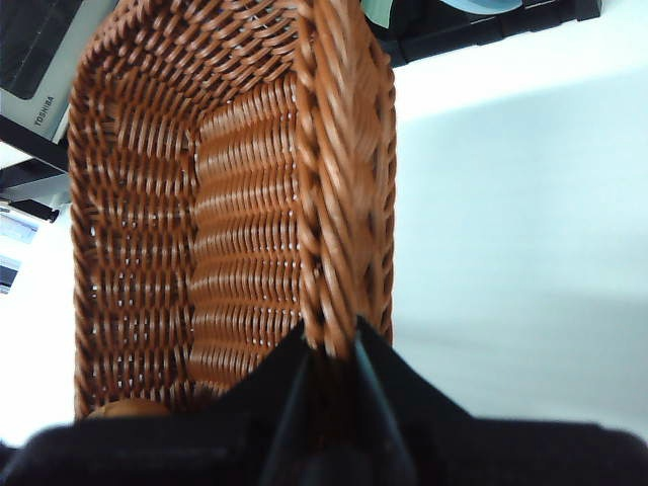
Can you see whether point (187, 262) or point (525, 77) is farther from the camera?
point (525, 77)
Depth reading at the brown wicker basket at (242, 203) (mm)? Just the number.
229
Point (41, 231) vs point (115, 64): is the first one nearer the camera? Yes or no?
No.
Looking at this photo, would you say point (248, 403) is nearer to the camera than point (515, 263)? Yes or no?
Yes.
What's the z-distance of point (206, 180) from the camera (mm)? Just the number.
256
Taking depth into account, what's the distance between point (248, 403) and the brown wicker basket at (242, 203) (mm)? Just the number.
157
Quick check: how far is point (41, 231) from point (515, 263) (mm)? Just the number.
932
